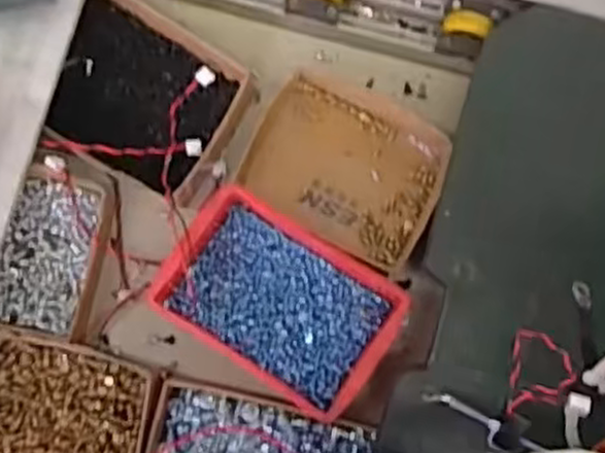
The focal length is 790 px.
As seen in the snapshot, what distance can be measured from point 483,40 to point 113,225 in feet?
1.27

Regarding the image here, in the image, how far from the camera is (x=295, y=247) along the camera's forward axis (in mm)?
748

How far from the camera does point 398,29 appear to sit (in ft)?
2.55

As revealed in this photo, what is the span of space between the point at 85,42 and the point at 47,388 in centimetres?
33.2

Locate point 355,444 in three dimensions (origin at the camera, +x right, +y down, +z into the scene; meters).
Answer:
(0.046, 0.193, 0.696)

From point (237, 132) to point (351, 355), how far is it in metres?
0.24

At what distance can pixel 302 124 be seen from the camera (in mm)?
772

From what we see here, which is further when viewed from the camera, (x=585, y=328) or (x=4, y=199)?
(x=4, y=199)

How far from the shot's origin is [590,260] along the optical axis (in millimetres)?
700

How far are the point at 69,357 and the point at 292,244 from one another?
0.743 feet

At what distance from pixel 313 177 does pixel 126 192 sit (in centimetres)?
18.5

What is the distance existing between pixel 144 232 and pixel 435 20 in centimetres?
34.9

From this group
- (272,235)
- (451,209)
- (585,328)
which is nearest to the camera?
(585,328)

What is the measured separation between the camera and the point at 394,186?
76.5cm

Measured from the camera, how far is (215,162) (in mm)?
757

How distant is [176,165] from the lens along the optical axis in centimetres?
73.8

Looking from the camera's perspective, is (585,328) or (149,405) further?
(149,405)

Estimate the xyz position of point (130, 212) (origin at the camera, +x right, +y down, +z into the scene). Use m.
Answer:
(-0.169, -0.014, 0.774)

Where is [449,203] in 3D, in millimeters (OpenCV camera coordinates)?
(127, -20, 681)

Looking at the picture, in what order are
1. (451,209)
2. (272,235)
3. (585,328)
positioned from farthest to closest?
1. (272,235)
2. (451,209)
3. (585,328)

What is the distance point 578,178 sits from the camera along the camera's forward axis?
2.300 feet

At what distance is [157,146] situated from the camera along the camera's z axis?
0.74 meters
